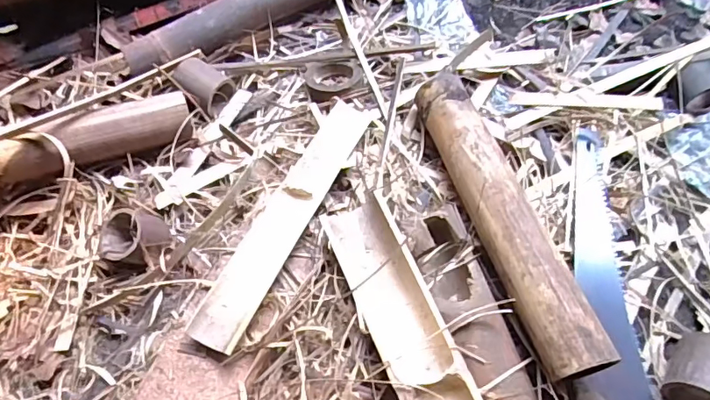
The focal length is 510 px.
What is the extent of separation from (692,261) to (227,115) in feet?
2.328

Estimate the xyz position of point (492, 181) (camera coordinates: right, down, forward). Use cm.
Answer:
(17.5, -2.4, 64.5)

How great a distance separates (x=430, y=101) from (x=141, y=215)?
1.436ft

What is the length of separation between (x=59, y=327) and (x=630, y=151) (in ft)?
2.696

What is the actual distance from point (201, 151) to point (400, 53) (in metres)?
0.361

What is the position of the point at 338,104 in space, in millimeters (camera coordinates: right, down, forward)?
(-25, -144, 765)

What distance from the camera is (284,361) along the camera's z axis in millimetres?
596

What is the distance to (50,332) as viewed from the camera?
66.0cm

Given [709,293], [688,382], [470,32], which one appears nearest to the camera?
[688,382]

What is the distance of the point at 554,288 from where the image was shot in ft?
1.849

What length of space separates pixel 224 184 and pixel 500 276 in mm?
416

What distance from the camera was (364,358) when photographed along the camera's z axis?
1.921 ft

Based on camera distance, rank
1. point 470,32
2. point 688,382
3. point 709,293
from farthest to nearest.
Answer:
point 470,32, point 709,293, point 688,382

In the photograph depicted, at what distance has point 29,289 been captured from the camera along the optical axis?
2.279 ft

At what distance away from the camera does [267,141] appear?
0.771m

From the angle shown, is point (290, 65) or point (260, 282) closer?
point (260, 282)

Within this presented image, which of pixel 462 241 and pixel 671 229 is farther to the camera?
pixel 671 229

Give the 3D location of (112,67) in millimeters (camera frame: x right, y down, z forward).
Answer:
(-433, -236, 904)

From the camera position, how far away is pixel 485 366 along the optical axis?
568mm

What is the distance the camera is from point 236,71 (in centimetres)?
87.5

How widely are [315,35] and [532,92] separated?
388 millimetres

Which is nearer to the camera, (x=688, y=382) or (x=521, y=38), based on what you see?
(x=688, y=382)

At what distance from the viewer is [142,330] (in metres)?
0.660
